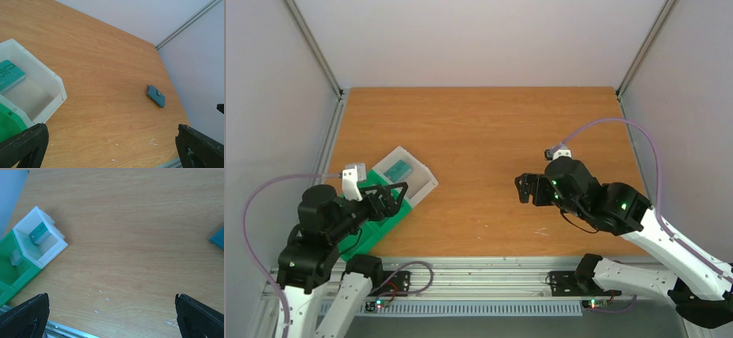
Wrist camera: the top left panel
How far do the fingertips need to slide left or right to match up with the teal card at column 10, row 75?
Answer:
left by 23.6 cm
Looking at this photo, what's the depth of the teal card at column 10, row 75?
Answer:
31.4 cm
